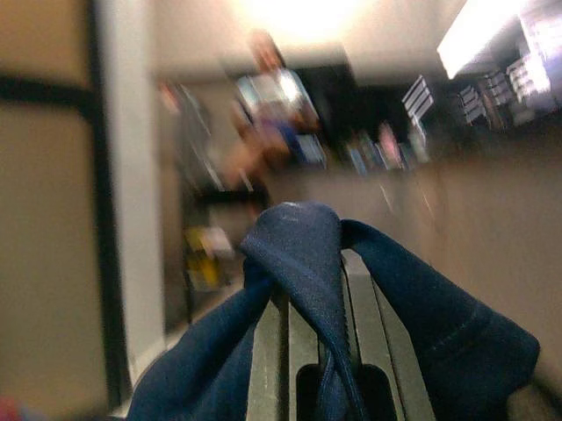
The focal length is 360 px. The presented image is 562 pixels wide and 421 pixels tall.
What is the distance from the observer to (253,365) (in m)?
0.067

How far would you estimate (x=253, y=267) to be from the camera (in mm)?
90

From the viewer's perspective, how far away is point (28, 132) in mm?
931

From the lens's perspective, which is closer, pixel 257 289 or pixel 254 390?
pixel 254 390

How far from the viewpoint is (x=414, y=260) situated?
0.104 meters

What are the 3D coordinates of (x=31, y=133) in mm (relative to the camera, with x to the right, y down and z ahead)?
(-651, -188, 934)

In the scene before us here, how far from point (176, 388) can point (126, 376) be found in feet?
4.058

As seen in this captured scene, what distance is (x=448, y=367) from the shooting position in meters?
0.090

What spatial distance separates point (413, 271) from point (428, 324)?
14 millimetres

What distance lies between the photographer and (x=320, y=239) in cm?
9.2

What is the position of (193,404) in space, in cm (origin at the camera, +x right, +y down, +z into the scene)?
(-2.4, 5.4, 9.7)

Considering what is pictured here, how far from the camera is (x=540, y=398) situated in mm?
89

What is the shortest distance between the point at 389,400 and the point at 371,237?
5.4 cm

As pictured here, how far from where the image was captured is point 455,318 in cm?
9.3

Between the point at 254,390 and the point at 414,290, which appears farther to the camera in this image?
the point at 414,290

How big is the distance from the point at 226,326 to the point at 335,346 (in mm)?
32

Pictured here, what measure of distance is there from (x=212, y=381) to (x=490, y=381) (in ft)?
0.229

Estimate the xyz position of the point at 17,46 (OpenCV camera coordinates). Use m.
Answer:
(-0.660, -0.401, 0.902)

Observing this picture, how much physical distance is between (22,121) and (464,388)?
3.692 feet

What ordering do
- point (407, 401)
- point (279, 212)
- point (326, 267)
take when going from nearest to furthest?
point (407, 401)
point (326, 267)
point (279, 212)

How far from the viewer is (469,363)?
0.090 m

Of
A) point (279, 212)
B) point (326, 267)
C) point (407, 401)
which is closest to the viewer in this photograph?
point (407, 401)

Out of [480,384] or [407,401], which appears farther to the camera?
[480,384]
